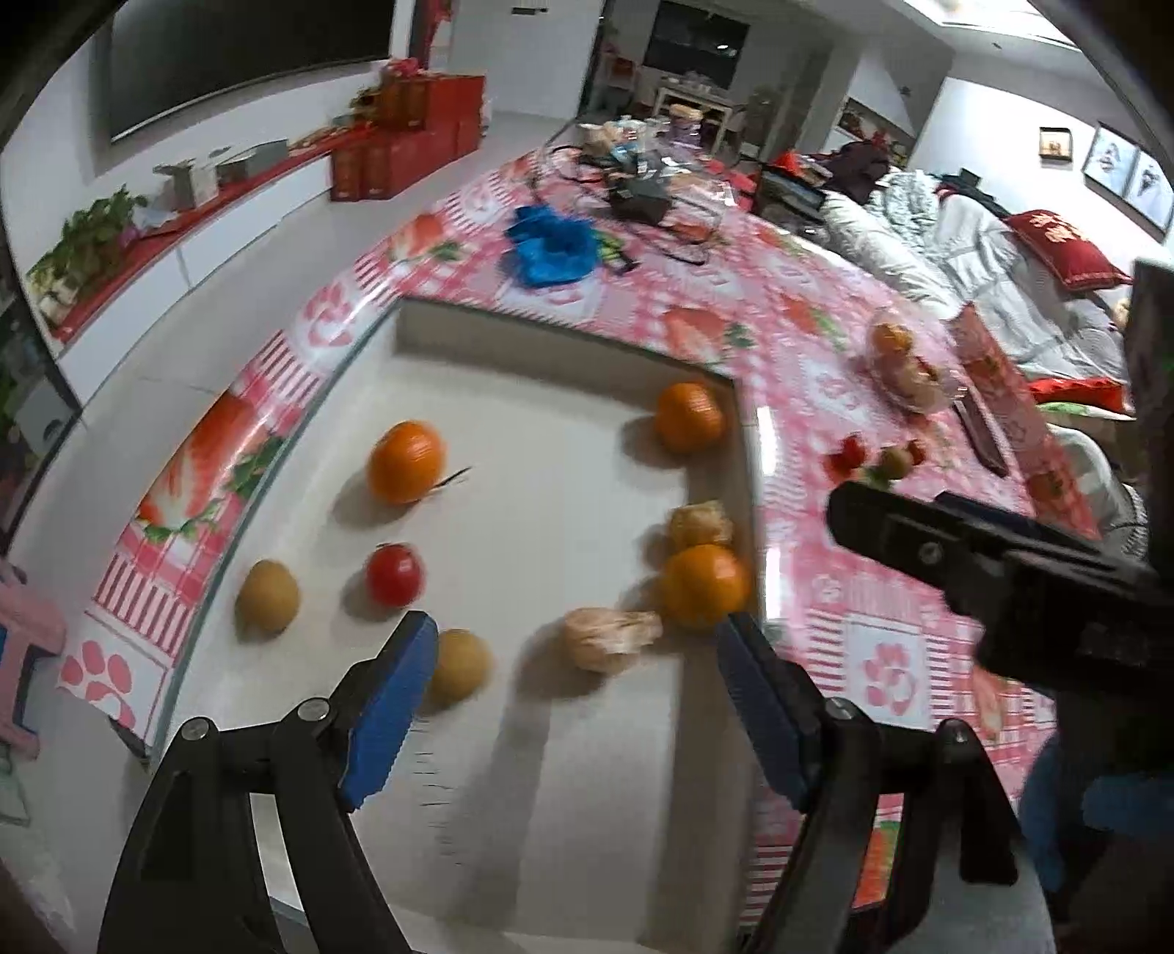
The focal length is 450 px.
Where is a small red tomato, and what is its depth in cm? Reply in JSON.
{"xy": [395, 574], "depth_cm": 15.4}
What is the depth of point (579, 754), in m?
0.148
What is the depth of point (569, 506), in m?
0.209
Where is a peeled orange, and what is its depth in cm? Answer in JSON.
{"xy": [610, 635], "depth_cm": 15.0}
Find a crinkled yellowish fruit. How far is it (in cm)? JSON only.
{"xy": [701, 523], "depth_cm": 18.9}
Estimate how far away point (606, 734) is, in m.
0.154
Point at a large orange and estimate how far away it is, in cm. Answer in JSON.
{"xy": [405, 459], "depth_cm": 17.0}
